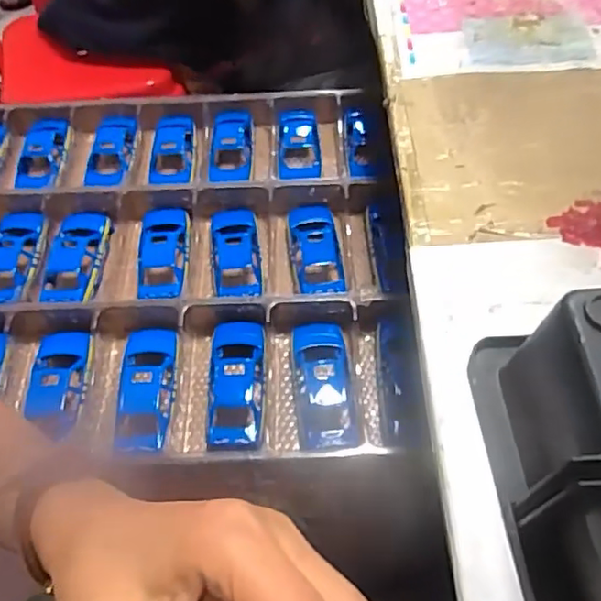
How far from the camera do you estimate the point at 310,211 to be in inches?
25.10

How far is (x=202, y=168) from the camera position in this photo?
666 mm

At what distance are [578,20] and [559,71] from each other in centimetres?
7.3

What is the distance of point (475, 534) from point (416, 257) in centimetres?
17.9

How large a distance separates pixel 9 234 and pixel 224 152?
0.841ft

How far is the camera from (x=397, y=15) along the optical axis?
558 mm

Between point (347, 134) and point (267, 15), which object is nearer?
point (347, 134)

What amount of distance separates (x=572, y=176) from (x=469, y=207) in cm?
8.3

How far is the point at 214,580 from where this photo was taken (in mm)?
164

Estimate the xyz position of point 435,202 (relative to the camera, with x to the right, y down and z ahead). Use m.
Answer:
(0.098, -0.070, 0.427)

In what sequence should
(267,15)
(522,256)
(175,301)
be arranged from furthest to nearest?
(267,15)
(175,301)
(522,256)

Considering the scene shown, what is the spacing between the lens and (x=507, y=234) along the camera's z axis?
409 millimetres

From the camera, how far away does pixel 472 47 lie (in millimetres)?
524

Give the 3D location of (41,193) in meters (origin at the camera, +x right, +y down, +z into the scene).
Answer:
(-0.278, -0.115, 0.636)

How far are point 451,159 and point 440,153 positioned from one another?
10 mm

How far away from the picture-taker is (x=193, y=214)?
0.660 m

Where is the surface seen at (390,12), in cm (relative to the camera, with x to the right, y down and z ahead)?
(8.6, -27.5, 56.4)

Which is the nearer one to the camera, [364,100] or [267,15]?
[364,100]

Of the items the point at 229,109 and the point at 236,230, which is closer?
the point at 236,230

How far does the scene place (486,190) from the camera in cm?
43.0

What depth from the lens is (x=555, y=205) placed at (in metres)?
0.418

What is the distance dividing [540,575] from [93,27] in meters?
1.001

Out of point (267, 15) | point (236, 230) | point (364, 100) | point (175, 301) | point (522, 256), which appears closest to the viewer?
point (522, 256)
